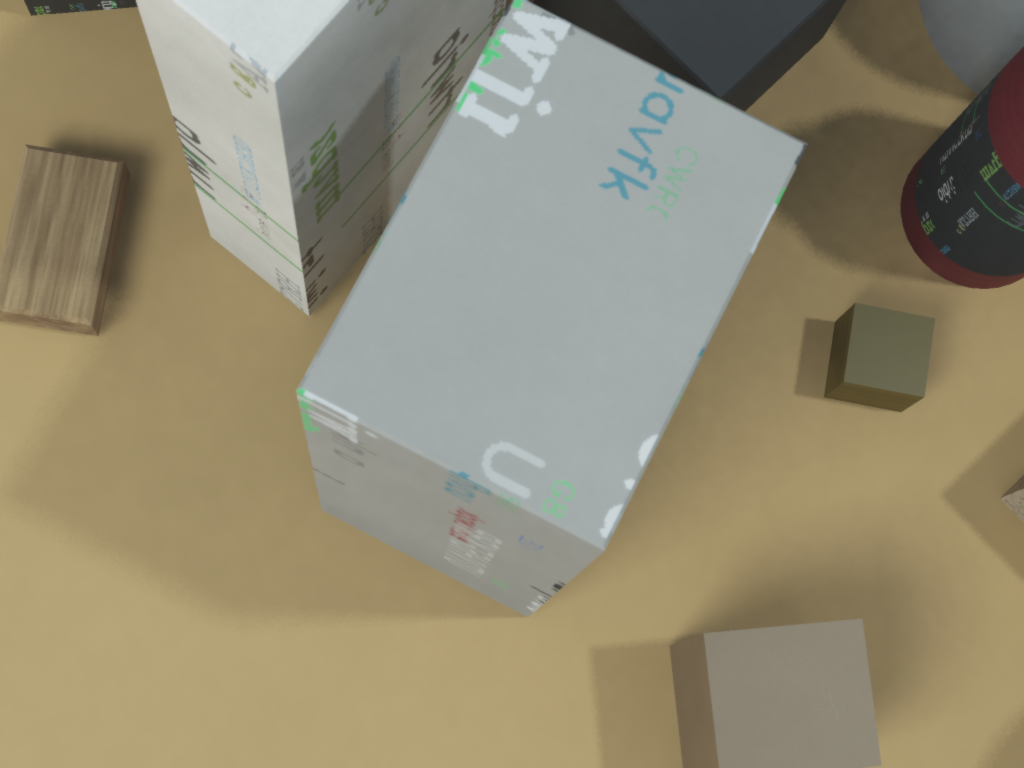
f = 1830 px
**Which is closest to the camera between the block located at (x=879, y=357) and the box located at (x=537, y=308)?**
box

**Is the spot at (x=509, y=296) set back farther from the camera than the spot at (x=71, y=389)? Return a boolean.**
False

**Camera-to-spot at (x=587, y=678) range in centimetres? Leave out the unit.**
51.0

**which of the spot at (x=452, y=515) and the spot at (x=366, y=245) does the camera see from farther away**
spot at (x=366, y=245)

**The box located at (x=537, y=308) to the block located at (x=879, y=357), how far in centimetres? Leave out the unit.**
18.9

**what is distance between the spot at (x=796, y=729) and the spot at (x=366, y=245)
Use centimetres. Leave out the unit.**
18.2

